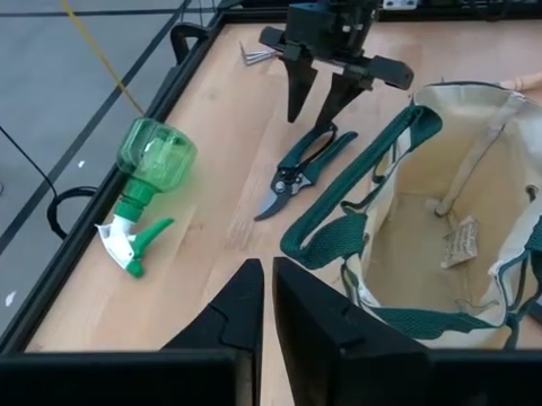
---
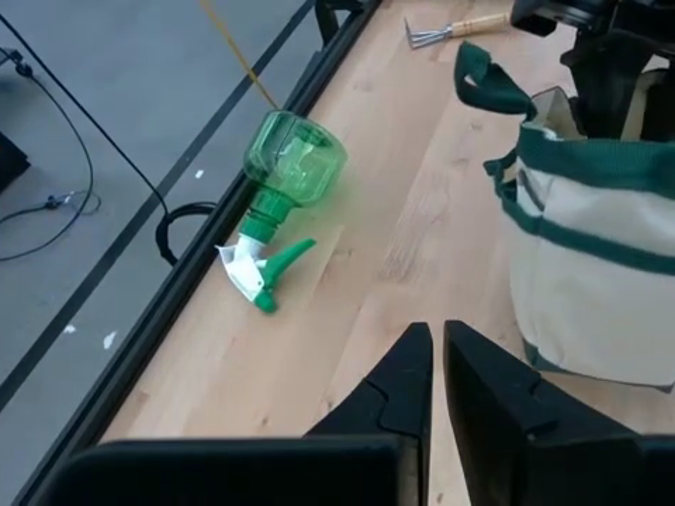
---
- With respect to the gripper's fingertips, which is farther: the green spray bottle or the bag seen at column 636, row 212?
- the green spray bottle
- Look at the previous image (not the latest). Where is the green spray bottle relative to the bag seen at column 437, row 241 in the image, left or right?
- left
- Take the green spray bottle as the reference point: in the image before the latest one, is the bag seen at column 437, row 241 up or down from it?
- down
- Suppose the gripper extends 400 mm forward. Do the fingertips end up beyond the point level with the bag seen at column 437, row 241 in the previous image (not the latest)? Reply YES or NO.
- YES
